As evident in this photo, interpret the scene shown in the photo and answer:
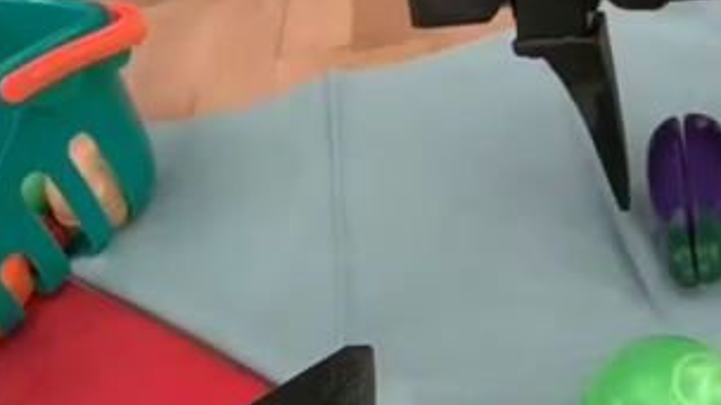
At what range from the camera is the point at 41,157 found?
1.082 feet

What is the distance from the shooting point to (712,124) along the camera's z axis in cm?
27.2

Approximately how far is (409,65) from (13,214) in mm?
207

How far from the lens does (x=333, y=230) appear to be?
0.338 metres

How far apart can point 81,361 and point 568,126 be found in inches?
8.93

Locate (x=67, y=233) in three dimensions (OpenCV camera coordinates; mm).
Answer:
(-126, 14, 361)

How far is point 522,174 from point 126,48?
178 millimetres

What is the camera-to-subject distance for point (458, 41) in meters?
0.437

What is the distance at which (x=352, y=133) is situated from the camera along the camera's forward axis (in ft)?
1.284

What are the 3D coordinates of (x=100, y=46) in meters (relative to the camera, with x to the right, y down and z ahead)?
(-0.103, -0.063, 0.336)

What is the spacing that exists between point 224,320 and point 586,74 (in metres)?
0.167

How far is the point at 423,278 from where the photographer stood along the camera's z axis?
29.7cm

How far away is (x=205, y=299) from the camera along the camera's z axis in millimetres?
326

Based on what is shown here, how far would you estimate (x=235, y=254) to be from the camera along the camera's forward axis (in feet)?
1.129

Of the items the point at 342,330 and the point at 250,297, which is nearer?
the point at 342,330

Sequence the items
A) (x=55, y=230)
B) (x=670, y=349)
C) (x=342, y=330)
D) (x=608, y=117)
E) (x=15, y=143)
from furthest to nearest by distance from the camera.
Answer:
(x=55, y=230) → (x=15, y=143) → (x=342, y=330) → (x=608, y=117) → (x=670, y=349)

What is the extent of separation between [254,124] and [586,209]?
7.69 inches

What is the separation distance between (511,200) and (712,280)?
9.4 centimetres

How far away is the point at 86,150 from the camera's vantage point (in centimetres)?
35.0

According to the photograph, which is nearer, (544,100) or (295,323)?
(295,323)

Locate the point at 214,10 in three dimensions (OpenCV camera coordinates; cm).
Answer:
(-9.8, -13.3, 57.0)

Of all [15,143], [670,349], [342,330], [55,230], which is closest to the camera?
[670,349]

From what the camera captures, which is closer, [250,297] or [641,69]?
[250,297]
